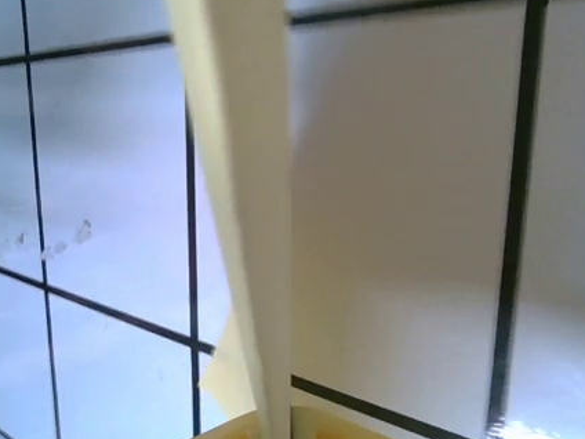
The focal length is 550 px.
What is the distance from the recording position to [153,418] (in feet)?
0.68

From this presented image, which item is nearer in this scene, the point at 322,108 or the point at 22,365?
the point at 322,108

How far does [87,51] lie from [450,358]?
6.44 inches

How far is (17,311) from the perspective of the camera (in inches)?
10.48

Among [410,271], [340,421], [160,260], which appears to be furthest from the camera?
[160,260]

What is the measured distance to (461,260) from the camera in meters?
0.12

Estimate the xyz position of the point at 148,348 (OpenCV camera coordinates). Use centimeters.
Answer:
(-5.4, 4.9, 20.2)

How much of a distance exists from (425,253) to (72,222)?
154mm

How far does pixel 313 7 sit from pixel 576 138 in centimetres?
7.0

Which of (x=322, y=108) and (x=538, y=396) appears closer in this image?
(x=538, y=396)

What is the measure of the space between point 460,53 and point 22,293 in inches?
9.06

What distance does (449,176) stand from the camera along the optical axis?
0.12m

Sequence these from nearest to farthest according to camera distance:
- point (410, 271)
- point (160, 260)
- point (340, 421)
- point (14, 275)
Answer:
point (340, 421), point (410, 271), point (160, 260), point (14, 275)

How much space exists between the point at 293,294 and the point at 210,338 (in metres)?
0.04

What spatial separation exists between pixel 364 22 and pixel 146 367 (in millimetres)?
146

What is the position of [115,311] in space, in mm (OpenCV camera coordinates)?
(-70, 36, 212)

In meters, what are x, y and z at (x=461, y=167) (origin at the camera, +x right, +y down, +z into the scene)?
(0.037, -0.011, 0.121)

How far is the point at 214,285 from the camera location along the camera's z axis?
6.87 inches

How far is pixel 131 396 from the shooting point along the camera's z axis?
21.3 centimetres

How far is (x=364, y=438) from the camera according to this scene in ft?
0.26

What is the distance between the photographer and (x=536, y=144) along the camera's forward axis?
0.365 ft

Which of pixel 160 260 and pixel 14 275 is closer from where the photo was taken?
pixel 160 260

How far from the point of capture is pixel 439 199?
12.5 cm
